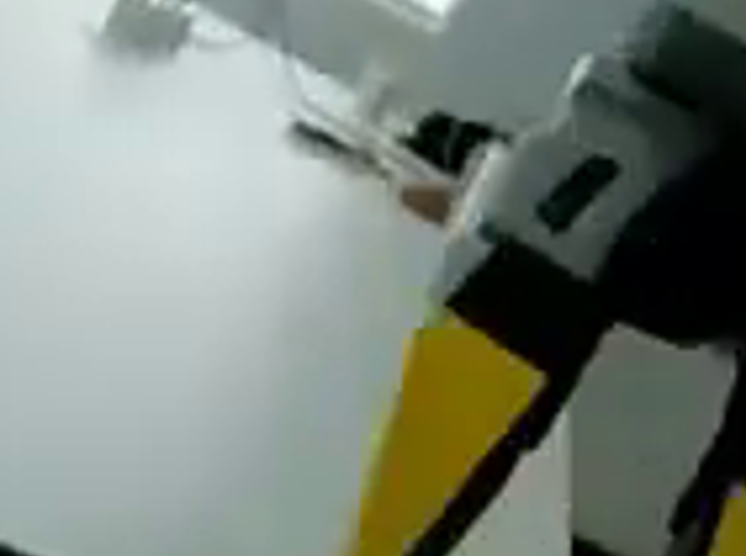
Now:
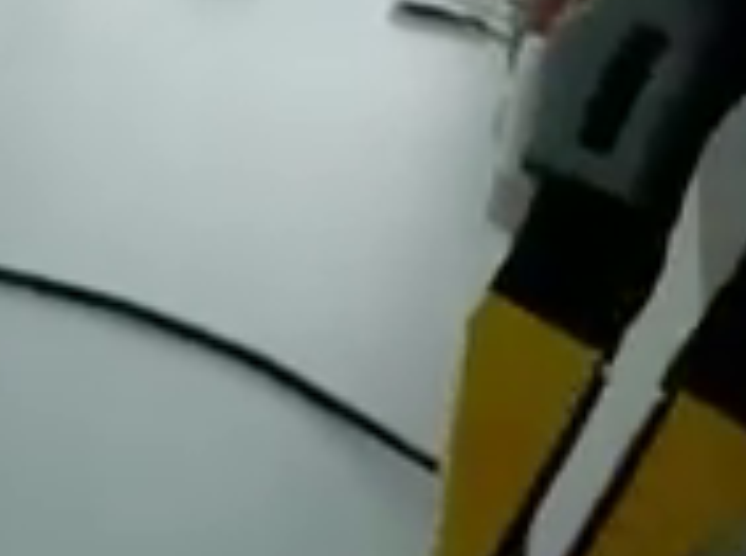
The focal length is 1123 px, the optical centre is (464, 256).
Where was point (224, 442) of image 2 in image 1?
out of view
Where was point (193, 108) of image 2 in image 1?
[84, 195]
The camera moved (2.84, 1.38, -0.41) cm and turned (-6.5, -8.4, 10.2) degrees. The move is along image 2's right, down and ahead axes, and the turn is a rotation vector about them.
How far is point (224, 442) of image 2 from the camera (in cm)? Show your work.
Match in image 1: out of view, so can't triangulate
Estimated depth ≈ 40.0 cm
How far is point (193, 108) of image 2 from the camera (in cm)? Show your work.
Match in image 1: (84, 195)
Lens distortion: too large to triangulate
Estimated depth ≈ 74.5 cm
